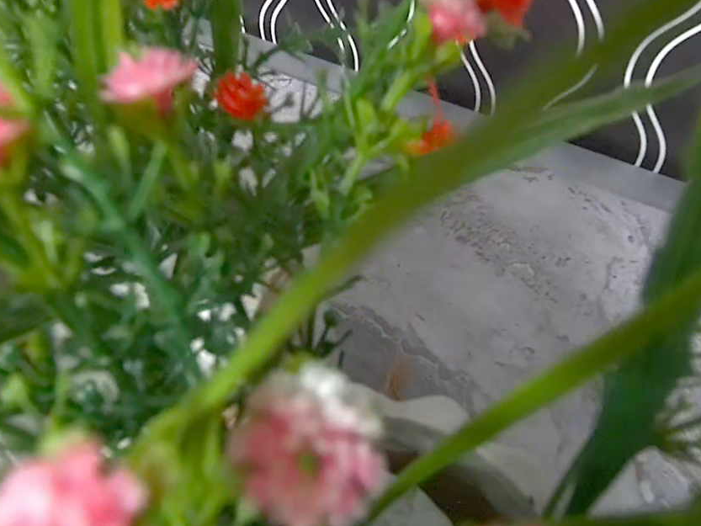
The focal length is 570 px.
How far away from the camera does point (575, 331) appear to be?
200mm

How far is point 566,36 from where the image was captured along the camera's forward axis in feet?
0.844

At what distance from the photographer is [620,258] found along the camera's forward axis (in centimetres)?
21.6

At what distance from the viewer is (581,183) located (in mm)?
240

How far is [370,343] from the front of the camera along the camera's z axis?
203 millimetres

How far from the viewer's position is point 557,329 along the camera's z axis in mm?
201

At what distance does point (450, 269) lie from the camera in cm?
21.9

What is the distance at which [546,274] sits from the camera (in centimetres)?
21.5
